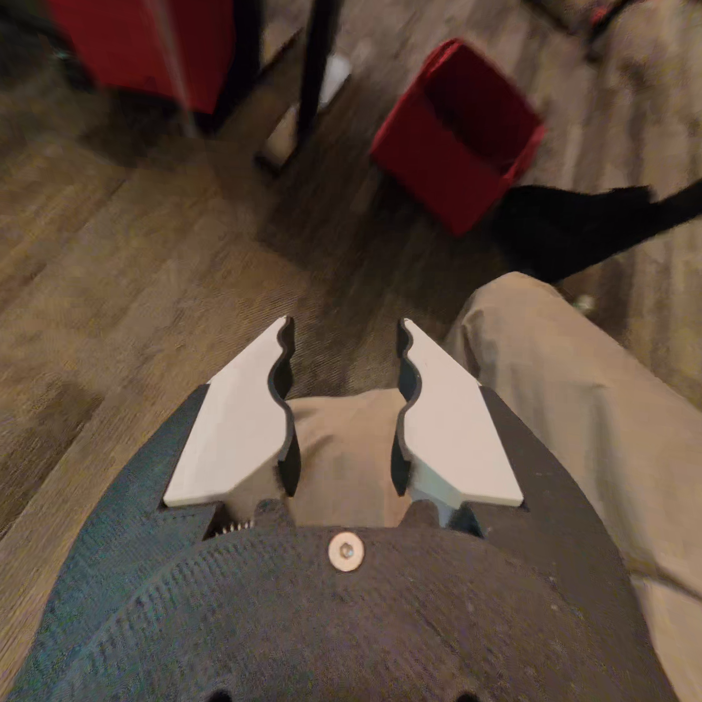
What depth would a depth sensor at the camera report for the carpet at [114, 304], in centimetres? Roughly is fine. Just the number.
66
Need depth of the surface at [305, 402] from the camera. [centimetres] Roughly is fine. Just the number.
31
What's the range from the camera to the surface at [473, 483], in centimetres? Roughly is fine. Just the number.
6
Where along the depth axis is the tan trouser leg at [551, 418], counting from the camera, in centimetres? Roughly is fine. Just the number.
26
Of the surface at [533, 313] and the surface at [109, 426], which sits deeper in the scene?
surface at [109, 426]
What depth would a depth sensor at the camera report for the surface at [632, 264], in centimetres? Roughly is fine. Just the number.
135
